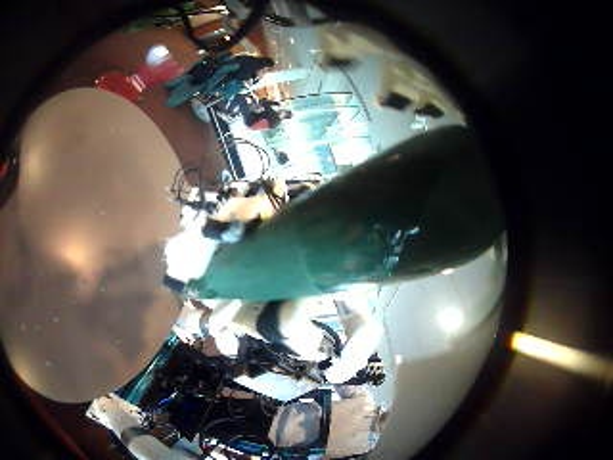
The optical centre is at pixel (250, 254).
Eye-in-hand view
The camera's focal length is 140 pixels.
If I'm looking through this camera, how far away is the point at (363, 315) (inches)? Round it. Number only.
9

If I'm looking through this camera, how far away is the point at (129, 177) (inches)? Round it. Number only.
12

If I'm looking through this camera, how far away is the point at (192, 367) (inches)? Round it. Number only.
18

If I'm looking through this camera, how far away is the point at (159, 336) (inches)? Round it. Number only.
14

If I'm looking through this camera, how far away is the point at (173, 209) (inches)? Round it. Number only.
18

